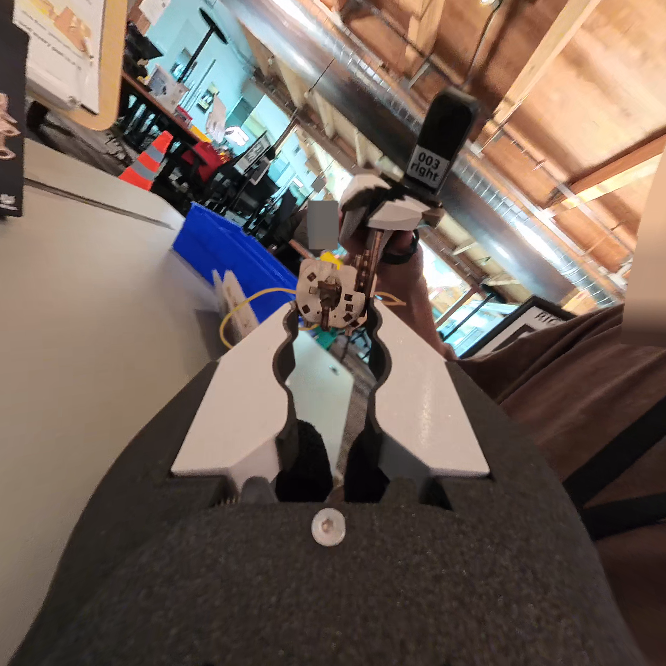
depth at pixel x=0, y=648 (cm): 11.9
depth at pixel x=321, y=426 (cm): 46.0
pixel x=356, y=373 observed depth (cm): 339.5
